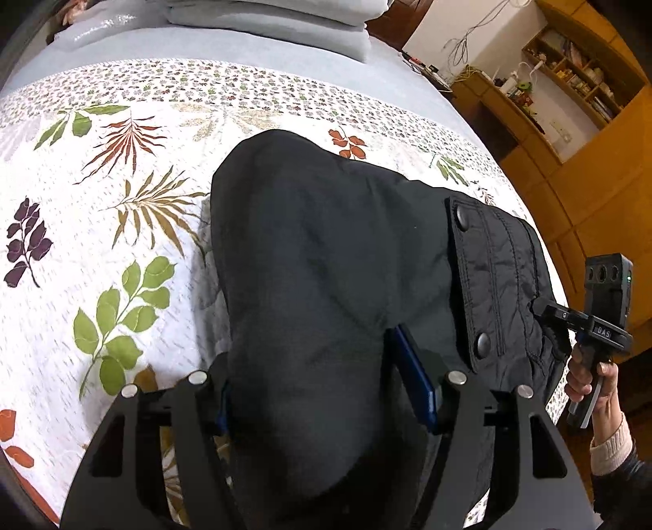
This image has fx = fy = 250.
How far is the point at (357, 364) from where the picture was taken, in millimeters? Approximately 98 millimeters.
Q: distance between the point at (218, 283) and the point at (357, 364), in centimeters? I'd say 11.2 centimeters.
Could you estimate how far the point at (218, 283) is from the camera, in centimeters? Its depth is about 16.2 centimeters.
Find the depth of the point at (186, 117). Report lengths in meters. I'd estimate 0.220 meters.
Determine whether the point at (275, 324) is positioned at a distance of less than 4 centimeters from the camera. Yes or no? No.
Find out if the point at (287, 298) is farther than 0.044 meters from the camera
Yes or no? Yes.
